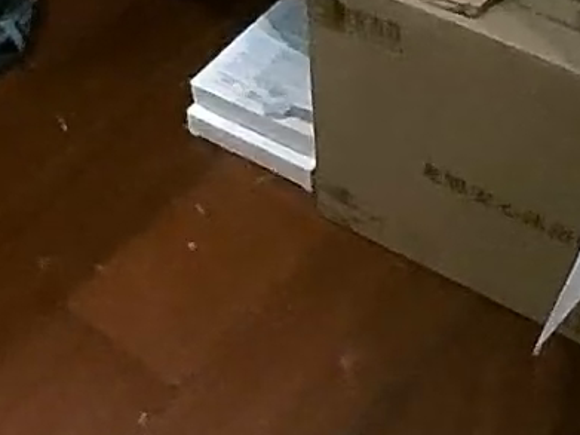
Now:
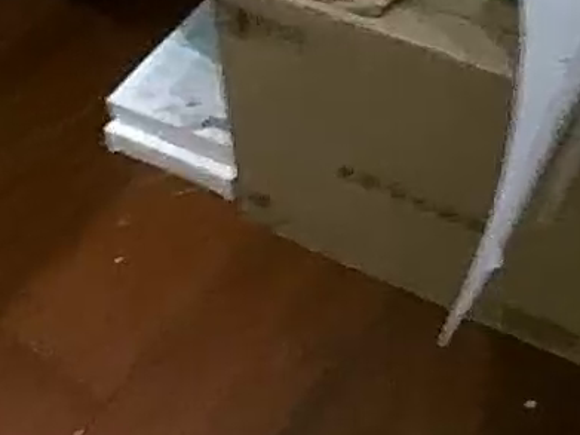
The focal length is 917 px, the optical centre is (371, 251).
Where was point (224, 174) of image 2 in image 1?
[305, 165]
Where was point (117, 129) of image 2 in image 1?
[199, 114]
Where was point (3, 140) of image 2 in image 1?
[81, 119]
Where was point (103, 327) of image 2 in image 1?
[174, 313]
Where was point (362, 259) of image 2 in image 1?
[440, 260]
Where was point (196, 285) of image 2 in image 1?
[270, 277]
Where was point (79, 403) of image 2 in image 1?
[145, 387]
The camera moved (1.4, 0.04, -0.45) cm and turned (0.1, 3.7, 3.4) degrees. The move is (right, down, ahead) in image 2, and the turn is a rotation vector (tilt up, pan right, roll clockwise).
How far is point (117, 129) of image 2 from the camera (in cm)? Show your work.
Match in image 1: (199, 114)
Lens distortion: too large to triangulate
Depth ≈ 73.6 cm
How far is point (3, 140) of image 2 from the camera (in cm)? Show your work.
Match in image 1: (81, 119)
Lens distortion: too large to triangulate
Depth ≈ 75.8 cm
